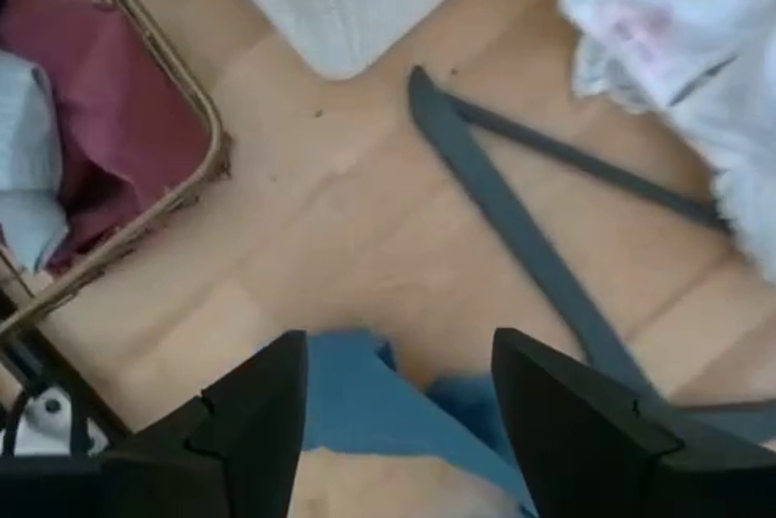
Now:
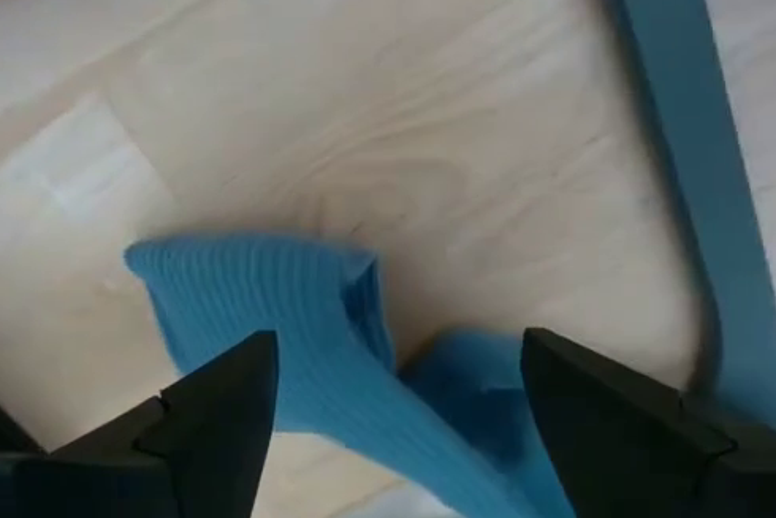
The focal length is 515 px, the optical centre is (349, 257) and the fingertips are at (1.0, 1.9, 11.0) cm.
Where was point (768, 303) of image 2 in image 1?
[608, 331]
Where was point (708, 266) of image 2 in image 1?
[565, 313]
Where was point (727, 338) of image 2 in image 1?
[594, 355]
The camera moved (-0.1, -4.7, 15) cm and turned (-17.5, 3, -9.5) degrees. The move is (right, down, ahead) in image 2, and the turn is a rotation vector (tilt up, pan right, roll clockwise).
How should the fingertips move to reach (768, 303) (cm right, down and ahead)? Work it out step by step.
Same point in image 1: (608, 331)
Lens distortion: small
Corrected for the turn = (608, 331) rotated by (17.5, -3, 9.5) degrees = (571, 212)
Disparity in x = 571 − 768 = -197 px
Pixels from centre = 571 − 349 = 222 px
Depth = (focal length × move right − pixels from centre × move ahead) ÷ disparity = (515 × (-0.1) − 222 × 15) ÷ (-197) = (-51.5 − 3330) ÷ (-197) = -3381.5 ÷ (-197) = 17.2 cm
Right of the camera ≈ 14.2 cm
Down from the camera ≈ 1.6 cm
Offset = (right, down, depth) − fingertips = (14.2, 1.6, 17.2) − (1.0, 1.9, 11.0) = (13.2, -0.3, 6.2) cm
Between the fingers? no
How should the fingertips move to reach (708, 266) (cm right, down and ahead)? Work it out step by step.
Same point in image 1: (565, 313)
Lens distortion: small
Corrected for the turn = (565, 313) rotated by (17.5, -3, 9.5) degrees = (536, 188)
Disparity in x = 536 − 708 = -172 px
Pixels from centre = 536 − 349 = 187 px
Depth = (focal length × move right − pixels from centre × move ahead) ÷ disparity = (515 × (-0.1) − 187 × 15) ÷ (-172) = (-51.5 − 2805) ÷ (-172) = -2856.5 ÷ (-172) = 16.6 cm
Right of the camera = (x − centre x) × depth ÷ focal length = (708 − 349) × 16.6 ÷ 515 = 11.6 cm
Down from the camera = (y − centre y) × depth ÷ focal length = (266 − 257) × 16.6 ÷ 515 = 0.3 cm
Offset = (right, down, depth) − fingertips = (11.6, 0.3, 16.6) − (1.0, 1.9, 11.0) = (10.6, -1.6, 5.6) cm
Between the fingers? no
